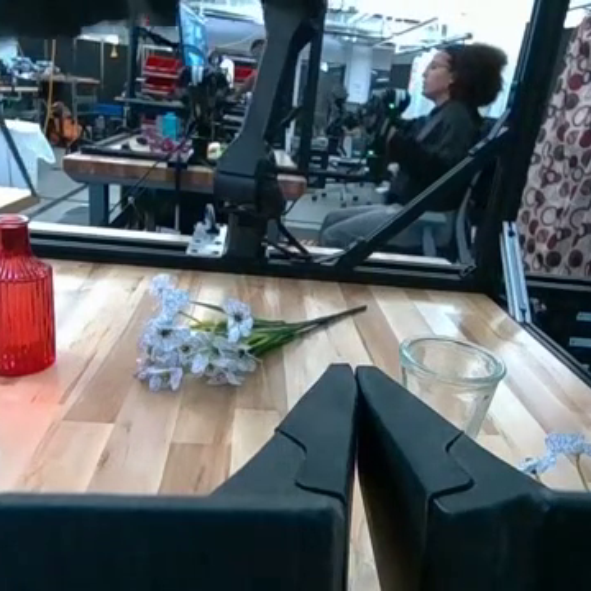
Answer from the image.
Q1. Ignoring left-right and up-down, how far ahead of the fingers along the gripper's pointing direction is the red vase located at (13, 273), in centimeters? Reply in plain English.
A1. For the fingertips to be even with the red vase located at (13, 273), the arm must advance 30.8 cm.

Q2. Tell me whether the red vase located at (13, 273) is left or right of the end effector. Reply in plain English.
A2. To grasp the red vase located at (13, 273), the jaws have to slide left.

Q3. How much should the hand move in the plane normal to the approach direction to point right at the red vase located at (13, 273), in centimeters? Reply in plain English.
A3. The in-plane displacement from the gripper axis to the red vase located at (13, 273) amounts to 24.9 cm left and 6.9 cm down.

